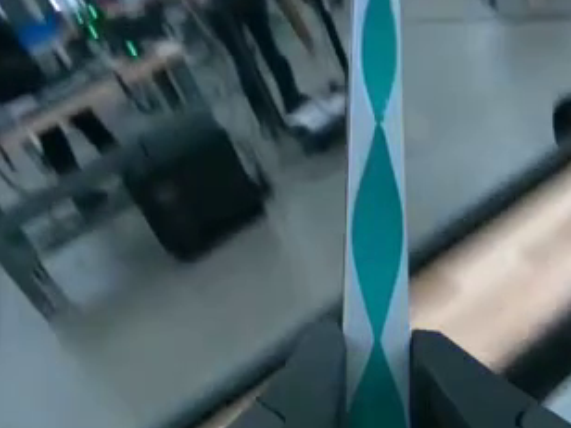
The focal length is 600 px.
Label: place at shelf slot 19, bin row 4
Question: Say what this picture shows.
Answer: A gripper holds a long, flat strip with a teal and white pattern, with a blurry room in the background.

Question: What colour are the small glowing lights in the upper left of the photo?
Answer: Green

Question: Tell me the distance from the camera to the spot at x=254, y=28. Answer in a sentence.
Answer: The spot at x=254, y=28 appears at a camera distance of 3.55 m.

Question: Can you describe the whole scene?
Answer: Dark gripper fingers at the bottom hold an upright teal and white patterned strip. Behind it is a tilted, blurry room with a grey floor, a table and a dark boxy object on the left, and someone's legs near the top. A pale wood-coloured surface with a dark edge runs along the lower right.

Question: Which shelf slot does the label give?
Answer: Slot 19

